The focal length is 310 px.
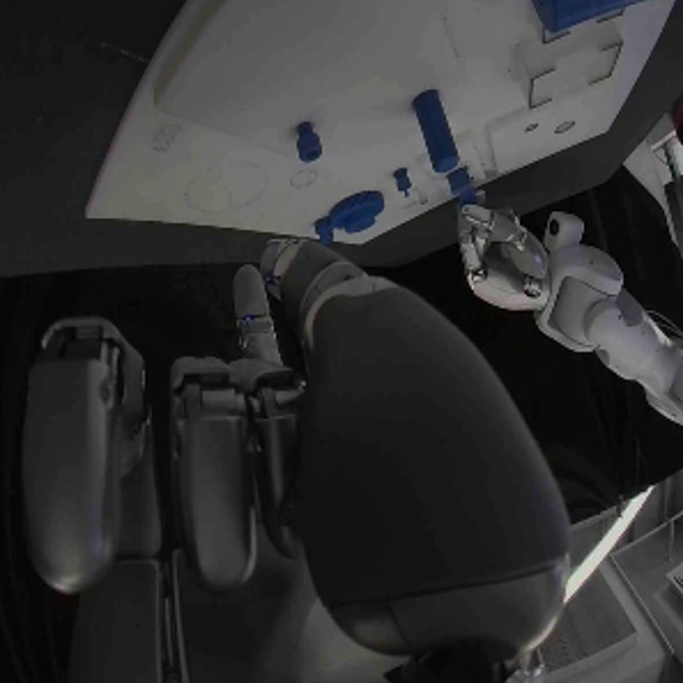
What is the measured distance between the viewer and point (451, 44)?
0.12 meters

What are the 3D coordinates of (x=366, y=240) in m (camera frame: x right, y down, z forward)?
(0.041, -0.130, 0.486)

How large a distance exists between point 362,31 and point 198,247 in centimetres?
25.3

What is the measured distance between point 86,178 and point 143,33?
0.10 metres

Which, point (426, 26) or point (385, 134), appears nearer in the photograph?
point (426, 26)

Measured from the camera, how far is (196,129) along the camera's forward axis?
0.14 m

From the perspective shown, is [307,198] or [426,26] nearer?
[426,26]

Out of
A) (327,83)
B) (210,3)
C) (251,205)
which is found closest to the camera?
(210,3)

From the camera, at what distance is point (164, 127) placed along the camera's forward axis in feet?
0.43

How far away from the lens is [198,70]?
9.3 centimetres

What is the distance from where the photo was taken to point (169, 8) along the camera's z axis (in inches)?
3.16

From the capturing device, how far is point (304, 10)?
86 millimetres

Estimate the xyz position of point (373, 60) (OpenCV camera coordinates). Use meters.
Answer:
(0.016, -0.104, 0.120)

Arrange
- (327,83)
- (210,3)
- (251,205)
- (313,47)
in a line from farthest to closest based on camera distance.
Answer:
(251,205) → (327,83) → (313,47) → (210,3)

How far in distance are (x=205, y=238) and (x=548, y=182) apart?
1.818 ft

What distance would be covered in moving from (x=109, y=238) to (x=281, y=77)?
0.19 m

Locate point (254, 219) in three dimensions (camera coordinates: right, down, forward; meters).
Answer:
(-0.083, -0.093, 0.277)

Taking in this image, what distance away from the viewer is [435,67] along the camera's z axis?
13.4 cm

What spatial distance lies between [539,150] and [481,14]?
0.24 meters

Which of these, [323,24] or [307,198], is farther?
[307,198]

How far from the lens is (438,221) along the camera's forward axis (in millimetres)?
533

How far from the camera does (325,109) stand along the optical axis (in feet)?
0.47

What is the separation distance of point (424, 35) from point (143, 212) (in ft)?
0.68
